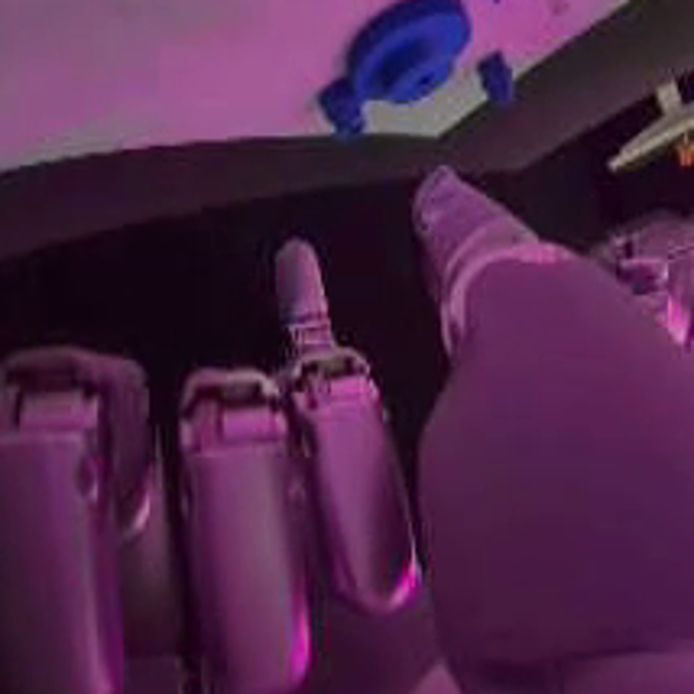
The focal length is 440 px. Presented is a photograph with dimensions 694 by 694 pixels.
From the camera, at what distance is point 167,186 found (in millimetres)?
239

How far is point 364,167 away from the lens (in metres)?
0.376

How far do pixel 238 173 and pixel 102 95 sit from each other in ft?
0.446

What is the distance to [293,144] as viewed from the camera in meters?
0.261

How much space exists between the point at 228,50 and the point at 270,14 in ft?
0.065

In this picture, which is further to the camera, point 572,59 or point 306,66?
point 572,59

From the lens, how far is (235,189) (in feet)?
0.968

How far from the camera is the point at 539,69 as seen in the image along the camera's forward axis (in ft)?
0.953

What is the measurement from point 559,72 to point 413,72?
21.5 centimetres

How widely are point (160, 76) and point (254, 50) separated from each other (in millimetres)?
37

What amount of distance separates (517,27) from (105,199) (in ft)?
0.789

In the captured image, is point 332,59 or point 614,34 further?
point 614,34

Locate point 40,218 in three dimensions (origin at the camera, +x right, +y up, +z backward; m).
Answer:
(-0.157, 0.049, -0.191)

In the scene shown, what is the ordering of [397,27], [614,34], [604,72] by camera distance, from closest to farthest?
[397,27], [614,34], [604,72]

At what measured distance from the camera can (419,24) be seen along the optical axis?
15.8 centimetres

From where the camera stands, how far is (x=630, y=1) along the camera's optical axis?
0.697 ft

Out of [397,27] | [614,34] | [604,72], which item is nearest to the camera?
[397,27]

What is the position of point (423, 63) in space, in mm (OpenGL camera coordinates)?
(31, 99, -173)

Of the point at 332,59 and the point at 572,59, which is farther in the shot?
the point at 572,59

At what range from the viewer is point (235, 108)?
188mm

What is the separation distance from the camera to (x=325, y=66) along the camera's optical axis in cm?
18.5

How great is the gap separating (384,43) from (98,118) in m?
0.116

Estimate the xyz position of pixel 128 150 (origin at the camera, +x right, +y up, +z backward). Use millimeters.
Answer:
(-101, 69, -180)
